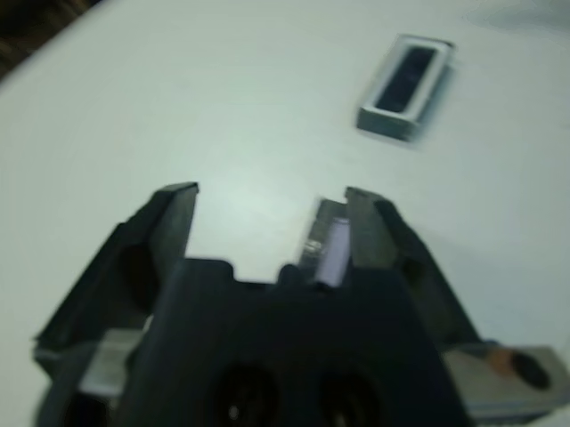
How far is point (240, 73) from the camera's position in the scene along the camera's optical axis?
0.297 m

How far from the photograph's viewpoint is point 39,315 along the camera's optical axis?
0.698 ft

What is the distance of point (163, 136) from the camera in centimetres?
27.6

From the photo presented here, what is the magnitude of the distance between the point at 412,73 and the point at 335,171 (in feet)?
0.352

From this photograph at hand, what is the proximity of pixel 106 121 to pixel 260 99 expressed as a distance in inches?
7.07

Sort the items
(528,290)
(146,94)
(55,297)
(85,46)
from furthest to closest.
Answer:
1. (85,46)
2. (146,94)
3. (55,297)
4. (528,290)

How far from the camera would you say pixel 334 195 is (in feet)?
0.709

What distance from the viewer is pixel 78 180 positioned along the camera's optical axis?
0.270 metres

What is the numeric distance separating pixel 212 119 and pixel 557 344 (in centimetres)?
32.1

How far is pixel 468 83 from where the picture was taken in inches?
9.31

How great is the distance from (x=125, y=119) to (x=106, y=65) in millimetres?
119

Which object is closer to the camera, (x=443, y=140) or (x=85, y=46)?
(x=443, y=140)

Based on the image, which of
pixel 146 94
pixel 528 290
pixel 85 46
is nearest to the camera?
pixel 528 290

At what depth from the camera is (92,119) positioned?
12.06 inches

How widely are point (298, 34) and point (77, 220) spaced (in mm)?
313

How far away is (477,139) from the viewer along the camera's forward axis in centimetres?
21.3

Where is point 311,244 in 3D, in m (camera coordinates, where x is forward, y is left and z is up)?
(0.189, -0.030, -0.021)

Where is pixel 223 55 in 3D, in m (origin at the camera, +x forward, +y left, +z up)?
(0.316, 0.056, 0.192)

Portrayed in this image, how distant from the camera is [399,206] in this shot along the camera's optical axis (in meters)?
0.203

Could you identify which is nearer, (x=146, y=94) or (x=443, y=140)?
(x=443, y=140)

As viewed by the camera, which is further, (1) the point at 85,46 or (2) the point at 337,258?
(1) the point at 85,46

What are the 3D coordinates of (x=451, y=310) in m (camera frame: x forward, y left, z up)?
(0.063, -0.044, -0.023)

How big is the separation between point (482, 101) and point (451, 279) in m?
0.163
